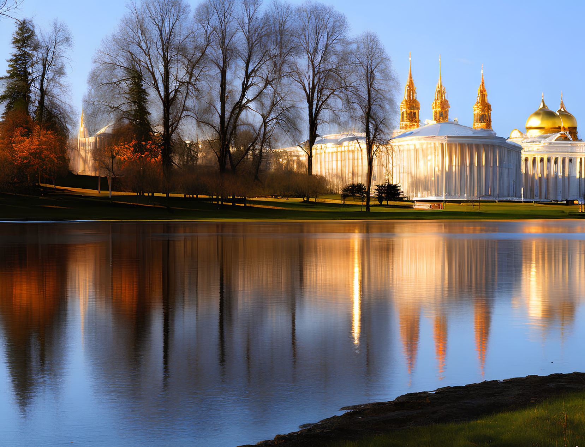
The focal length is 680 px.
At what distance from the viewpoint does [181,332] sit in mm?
10125

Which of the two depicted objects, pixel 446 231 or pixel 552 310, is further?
pixel 446 231

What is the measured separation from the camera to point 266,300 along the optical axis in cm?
1327

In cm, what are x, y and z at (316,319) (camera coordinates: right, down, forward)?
(39, 158, 1117)

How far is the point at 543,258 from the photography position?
21.9m

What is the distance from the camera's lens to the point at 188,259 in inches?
836

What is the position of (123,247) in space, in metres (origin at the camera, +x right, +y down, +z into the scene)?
(-6.47, 0.90, 25.98)

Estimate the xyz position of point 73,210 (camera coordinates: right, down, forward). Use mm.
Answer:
(-17726, -1029, 55156)

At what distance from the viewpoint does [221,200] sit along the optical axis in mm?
62344

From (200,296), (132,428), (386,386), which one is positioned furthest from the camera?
(200,296)

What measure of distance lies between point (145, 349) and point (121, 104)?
157 feet

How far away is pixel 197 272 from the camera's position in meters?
17.9

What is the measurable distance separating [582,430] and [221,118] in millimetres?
55429

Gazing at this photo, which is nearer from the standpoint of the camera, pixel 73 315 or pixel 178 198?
pixel 73 315

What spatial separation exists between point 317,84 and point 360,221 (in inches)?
682

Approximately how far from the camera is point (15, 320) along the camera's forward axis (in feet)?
36.3

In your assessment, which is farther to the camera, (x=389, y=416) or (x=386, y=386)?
(x=386, y=386)

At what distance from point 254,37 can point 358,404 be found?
5512 cm

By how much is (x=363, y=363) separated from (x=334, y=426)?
8.58 ft

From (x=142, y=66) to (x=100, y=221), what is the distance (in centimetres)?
1405

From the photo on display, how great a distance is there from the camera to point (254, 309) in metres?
12.2

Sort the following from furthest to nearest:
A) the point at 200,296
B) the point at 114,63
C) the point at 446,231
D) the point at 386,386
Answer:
the point at 114,63
the point at 446,231
the point at 200,296
the point at 386,386

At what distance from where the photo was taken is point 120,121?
182ft
